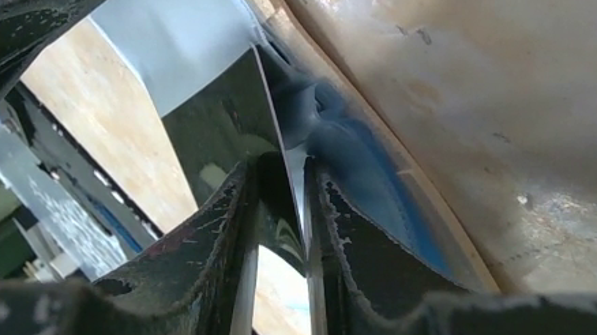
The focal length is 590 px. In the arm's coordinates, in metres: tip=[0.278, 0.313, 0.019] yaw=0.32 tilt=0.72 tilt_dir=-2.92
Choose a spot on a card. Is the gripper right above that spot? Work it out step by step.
Card: at (232, 117)
Where the gripper would land: (307, 146)
Offset right in the picture ~ -0.016 m
Offset up in the picture ~ 0.008 m
Picture right, in the arm's axes = (cos(yaw), sin(yaw)) = (cos(0.32), sin(0.32)) = (0.949, 0.315)
Picture up, in the arm's axes = (-sin(yaw), cos(yaw)) = (-0.315, 0.949)
Move = offset right * picture right + offset up * picture up = -0.016 * (0.949, 0.315) + 0.008 * (-0.315, 0.949) = (-0.018, 0.003) m
Target = tip + move = (0.278, 0.313) + (-0.018, 0.003) = (0.260, 0.316) m
Length of the move = sqrt((-0.018)**2 + 0.003**2) = 0.018 m
Lined up (within 0.02 m)? 0.018 < 0.02, so yes
